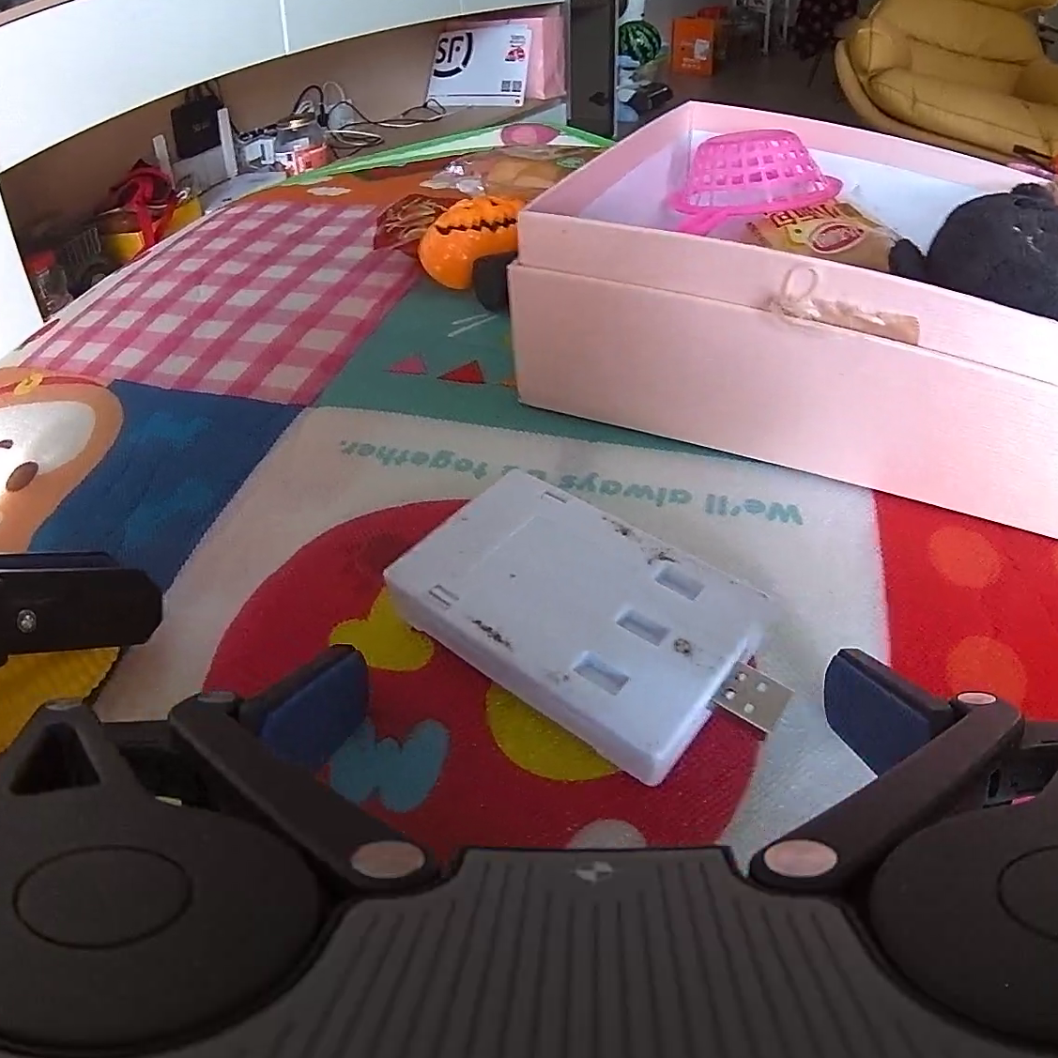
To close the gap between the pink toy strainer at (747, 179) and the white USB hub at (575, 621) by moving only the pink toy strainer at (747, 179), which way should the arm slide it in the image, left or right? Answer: left
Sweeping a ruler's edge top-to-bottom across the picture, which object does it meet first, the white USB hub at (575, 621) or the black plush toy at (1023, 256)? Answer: the black plush toy
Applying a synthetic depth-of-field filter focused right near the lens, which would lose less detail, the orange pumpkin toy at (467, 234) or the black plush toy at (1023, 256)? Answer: the black plush toy
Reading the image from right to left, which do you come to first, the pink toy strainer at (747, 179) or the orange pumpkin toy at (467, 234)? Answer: the pink toy strainer
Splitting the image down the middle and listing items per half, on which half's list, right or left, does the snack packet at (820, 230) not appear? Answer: left
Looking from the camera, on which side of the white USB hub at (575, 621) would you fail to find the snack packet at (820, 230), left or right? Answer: left
